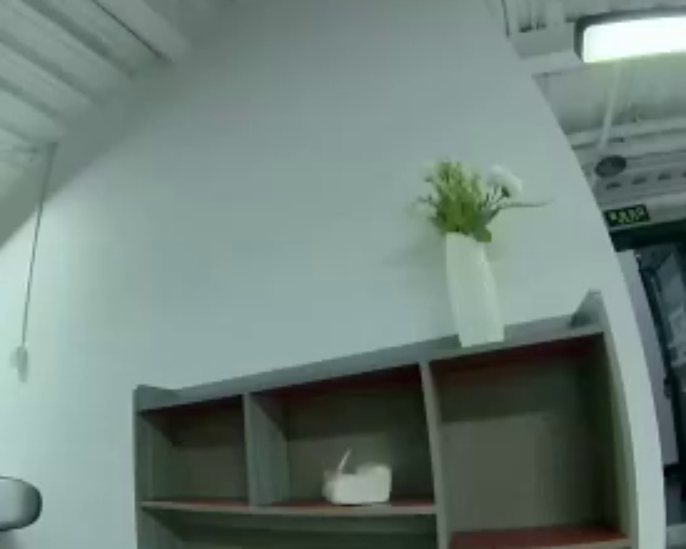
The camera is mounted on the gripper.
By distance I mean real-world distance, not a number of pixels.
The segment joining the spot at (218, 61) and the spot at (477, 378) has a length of 53 inches.
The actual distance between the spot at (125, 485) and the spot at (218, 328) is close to 21 inches.
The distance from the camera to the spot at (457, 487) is 22 inches.
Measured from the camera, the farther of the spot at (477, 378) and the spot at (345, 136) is the spot at (345, 136).
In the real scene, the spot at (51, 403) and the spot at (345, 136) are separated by 51 inches, point to point.
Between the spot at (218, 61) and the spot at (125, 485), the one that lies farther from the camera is the spot at (218, 61).
